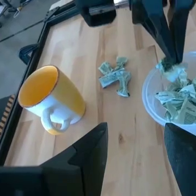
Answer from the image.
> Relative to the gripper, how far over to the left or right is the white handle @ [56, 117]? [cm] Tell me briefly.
Should be 12.1 cm to the left.
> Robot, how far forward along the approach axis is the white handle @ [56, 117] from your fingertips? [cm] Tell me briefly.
17.8 cm forward.
